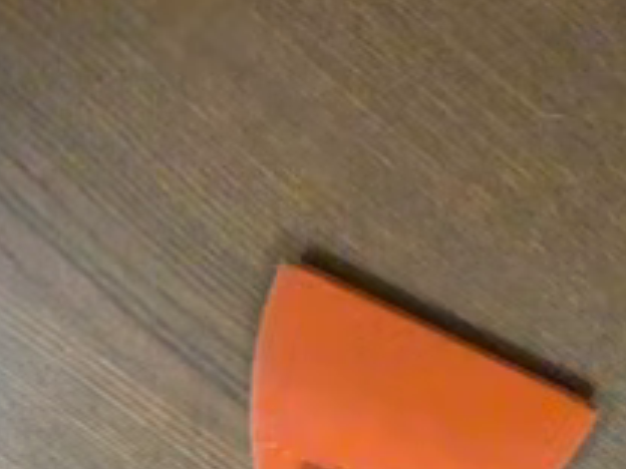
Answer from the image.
(1) camera to pixel 311,380 distance pls
I need it in centimeters.
Solution: 27.9
(2) Tell me the distance between the camera and pixel 591,46. I need it in centimeters.
Solution: 26.0
(3) What's the distance from my viewpoint to pixel 302,25, in centimeters?
Solution: 27.8
(4) Give the depth of pixel 85,464 relative to the camera. I need it in centimeters.
Solution: 30.5
